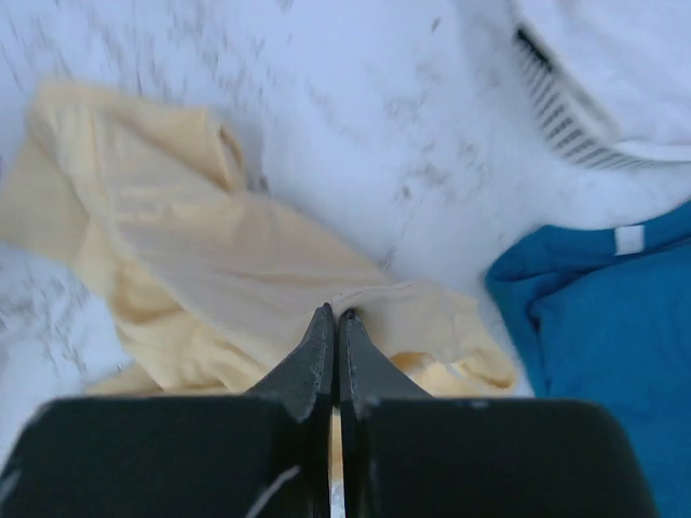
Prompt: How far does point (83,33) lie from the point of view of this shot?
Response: Around 412 mm.

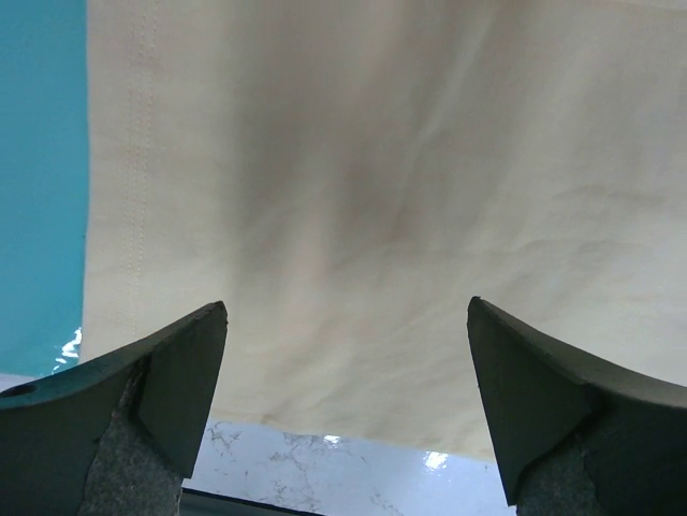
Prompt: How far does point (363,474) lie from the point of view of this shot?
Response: Around 246 mm.

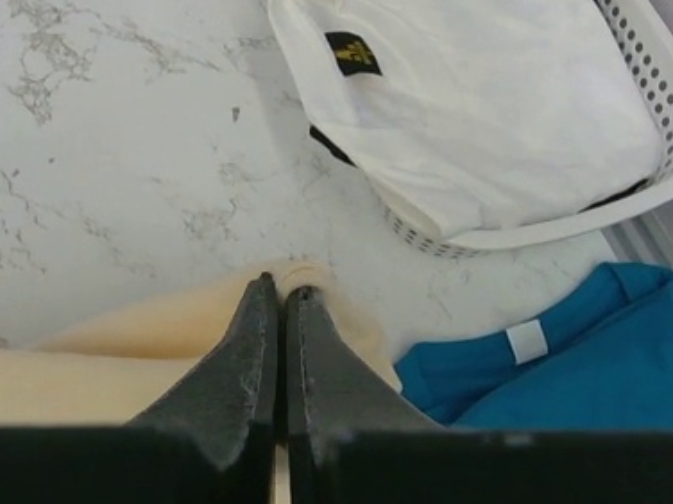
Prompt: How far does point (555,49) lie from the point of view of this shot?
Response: Around 511 mm.

